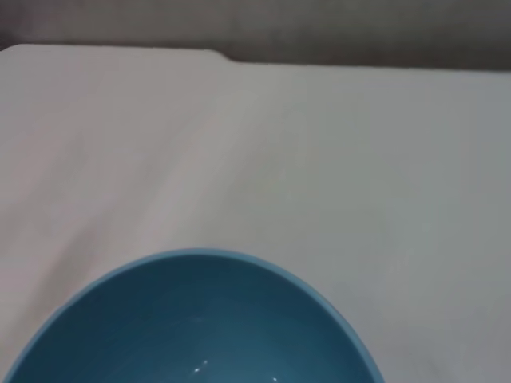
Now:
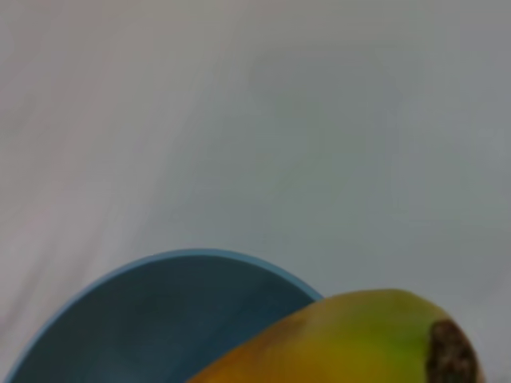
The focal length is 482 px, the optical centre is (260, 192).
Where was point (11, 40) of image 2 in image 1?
[39, 156]
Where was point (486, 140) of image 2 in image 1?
[414, 266]
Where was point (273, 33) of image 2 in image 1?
[255, 170]
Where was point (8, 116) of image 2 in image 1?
[25, 215]
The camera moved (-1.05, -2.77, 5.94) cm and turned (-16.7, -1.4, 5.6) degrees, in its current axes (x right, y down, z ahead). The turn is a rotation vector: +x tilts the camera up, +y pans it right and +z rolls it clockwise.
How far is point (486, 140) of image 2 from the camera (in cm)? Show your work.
Same point in image 1: (414, 266)
Lens distortion: small
With the camera's turn undone = (414, 266) rotated by (16.7, 1.4, -5.6) degrees = (427, 109)
Disparity in x = 427 − 486 = -59 px
Pixels from centre = 427 − 260 = 167 px
Depth = (focal length × move right − pixels from centre × move ahead) / disparity = (482 × (-1.05) − 167 × 5.94) / (-59) = (-506.1 − 991.98) / (-59) = -1498.08 / (-59) = 25.4 cm
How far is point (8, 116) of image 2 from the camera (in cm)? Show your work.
Same point in image 1: (25, 215)
Lens distortion: small
With the camera's turn undone = (25, 215) rotated by (16.7, 1.4, -5.6) degrees = (31, 96)
Disparity in x = 31 − 8 = 23 px
Pixels from centre = 31 − 260 = -229 px
Depth = (focal length × move right − pixels from centre × move ahead) / disparity = (482 × (-1.05) − (-229) × 5.94) / 23 = (-506.1 − (-1360.26)) / 23 = 854.16 / 23 = 37.1 cm
